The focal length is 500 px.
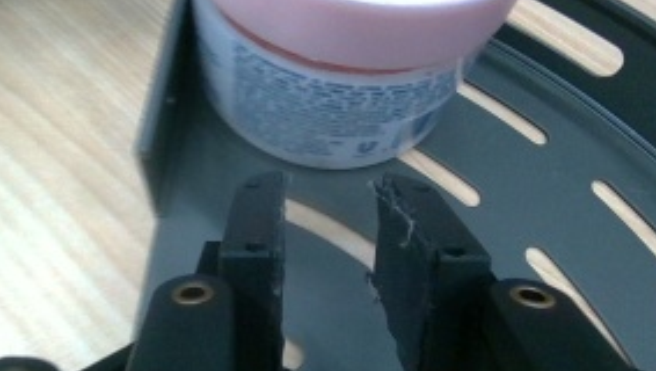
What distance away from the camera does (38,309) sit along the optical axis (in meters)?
0.131

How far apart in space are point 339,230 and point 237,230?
3.17 inches

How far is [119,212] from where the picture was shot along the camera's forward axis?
14.9 cm

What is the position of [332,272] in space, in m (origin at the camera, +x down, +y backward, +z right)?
(0.026, -0.152, 0.001)

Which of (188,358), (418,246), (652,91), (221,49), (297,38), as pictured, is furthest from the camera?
(652,91)

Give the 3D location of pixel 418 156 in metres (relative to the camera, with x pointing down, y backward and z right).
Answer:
(-0.010, -0.179, 0.031)

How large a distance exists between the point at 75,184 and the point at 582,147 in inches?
6.97

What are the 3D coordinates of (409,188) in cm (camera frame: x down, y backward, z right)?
(0.1, -9.7, 1.5)

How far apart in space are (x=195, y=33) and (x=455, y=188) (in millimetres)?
99

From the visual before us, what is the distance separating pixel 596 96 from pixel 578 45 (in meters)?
0.032

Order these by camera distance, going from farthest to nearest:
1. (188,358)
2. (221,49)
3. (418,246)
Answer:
(221,49) → (418,246) → (188,358)

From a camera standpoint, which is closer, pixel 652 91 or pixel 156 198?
pixel 156 198

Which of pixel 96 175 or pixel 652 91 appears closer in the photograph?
pixel 96 175

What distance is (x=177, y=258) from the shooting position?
5.69 inches

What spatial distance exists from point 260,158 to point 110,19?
8.4cm

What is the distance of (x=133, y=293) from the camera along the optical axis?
138 millimetres

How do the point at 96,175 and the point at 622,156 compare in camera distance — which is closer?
the point at 96,175

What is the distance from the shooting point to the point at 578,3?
0.596 feet

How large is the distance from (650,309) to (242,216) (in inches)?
5.68

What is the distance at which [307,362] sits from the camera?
0.138 m

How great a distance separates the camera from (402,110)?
0.144 metres

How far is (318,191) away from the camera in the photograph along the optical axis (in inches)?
6.49

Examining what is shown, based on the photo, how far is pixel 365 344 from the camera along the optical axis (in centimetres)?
14.4
